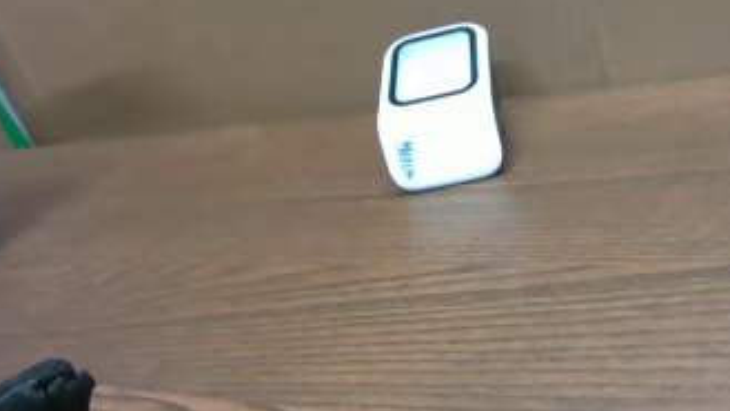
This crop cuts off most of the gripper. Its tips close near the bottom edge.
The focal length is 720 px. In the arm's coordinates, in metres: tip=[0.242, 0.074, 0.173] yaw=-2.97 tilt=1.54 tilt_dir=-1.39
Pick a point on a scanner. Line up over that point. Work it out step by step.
Scanner: pixel (438, 107)
Spot straight below the gripper: below the image
Gap right in the image ≈ -0.062 m
Gap up in the image ≈ 0.419 m
Image right, in the arm's axes = (cos(yaw), sin(yaw)) = (cos(-2.97), sin(-2.97)) = (-0.985, -0.171)
Image up, in the arm's axes = (-sin(yaw), cos(yaw)) = (0.171, -0.985)
Move = gap right × image right + gap up × image up = -0.062 × (-0.985, -0.171) + 0.419 × (0.171, -0.985) = (0.133, -0.402) m
Target = tip + move = (0.242, 0.074) + (0.133, -0.402) = (0.375, -0.328) m
Length of the move = √(0.133² + (-0.402)²) = 0.423 m
Lined up to begin with (within 0.02 m)? 0.423 ≥ 0.02, so no
